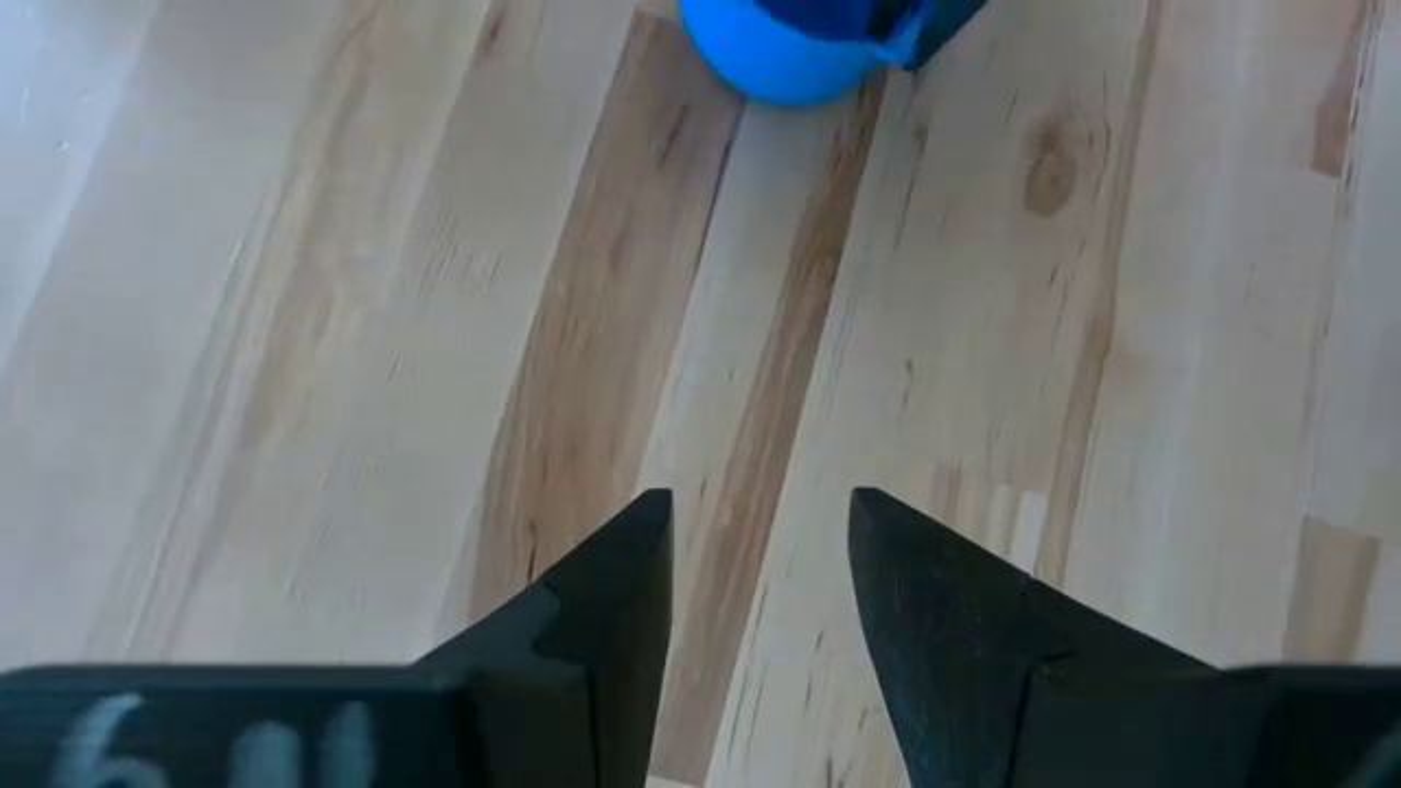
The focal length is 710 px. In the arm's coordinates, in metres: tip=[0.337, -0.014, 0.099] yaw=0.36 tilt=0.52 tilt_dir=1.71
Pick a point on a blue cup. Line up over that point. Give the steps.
Blue cup: at (795, 68)
Where the gripper would land: (695, 518)
Gap right in the image: about 0.026 m
Gap up in the image: about 0.130 m
Image right, in the arm's axes = (cos(yaw), sin(yaw)) = (cos(0.36), sin(0.36)) = (0.936, 0.352)
Image up, in the arm's axes = (-sin(yaw), cos(yaw)) = (-0.352, 0.936)
Move = gap right * image right + gap up * image up = 0.026 * (0.936, 0.352) + 0.130 * (-0.352, 0.936) = (-0.021, 0.131) m
New position = tip + move = (0.337, -0.014) + (-0.021, 0.131) = (0.316, 0.117) m
Distance to move = sqrt((-0.021)^2 + 0.131^2) = 0.133 m
Already lined up (within 0.02 m)? 0.133 >= 0.02, so no
